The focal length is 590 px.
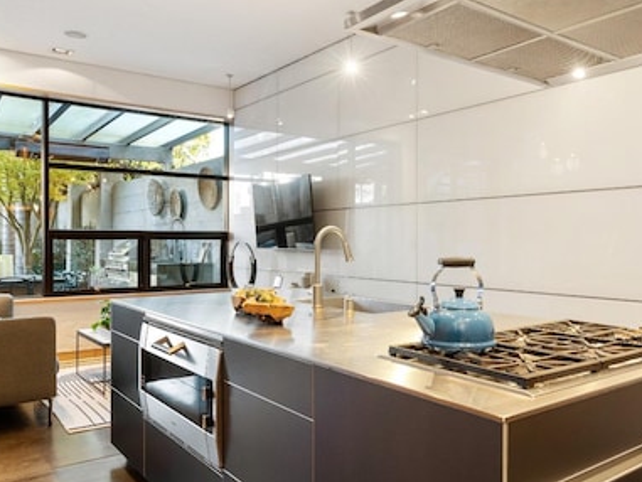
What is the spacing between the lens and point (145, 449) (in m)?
2.86

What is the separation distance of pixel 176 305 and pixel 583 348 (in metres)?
2.00

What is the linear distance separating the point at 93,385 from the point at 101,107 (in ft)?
10.3

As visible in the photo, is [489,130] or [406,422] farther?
[489,130]

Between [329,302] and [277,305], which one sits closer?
[277,305]

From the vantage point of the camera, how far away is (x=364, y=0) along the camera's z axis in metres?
4.66

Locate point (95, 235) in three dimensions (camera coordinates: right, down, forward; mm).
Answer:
(-2443, -49, 6774)

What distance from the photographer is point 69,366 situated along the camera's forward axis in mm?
6097

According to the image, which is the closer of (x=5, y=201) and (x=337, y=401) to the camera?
(x=337, y=401)

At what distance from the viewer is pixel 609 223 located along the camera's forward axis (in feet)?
10.5

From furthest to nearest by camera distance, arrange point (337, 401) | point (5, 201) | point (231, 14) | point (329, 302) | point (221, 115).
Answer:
1. point (221, 115)
2. point (5, 201)
3. point (231, 14)
4. point (329, 302)
5. point (337, 401)

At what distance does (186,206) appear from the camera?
7399 millimetres

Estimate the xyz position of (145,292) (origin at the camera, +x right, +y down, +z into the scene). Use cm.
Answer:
(-199, 60, 701)

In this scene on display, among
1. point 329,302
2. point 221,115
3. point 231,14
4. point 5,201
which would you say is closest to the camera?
point 329,302

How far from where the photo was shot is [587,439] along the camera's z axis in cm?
120

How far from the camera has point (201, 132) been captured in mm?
7542

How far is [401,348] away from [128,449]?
2.07 m

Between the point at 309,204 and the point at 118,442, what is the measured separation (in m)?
3.05

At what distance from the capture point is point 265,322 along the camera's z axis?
7.64 ft

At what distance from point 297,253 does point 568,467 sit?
5.24 m

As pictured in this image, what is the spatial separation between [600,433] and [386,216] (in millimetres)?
3827

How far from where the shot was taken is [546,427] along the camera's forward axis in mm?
1116

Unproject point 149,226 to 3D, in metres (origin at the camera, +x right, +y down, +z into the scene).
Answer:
(-1.97, -0.15, 7.12)
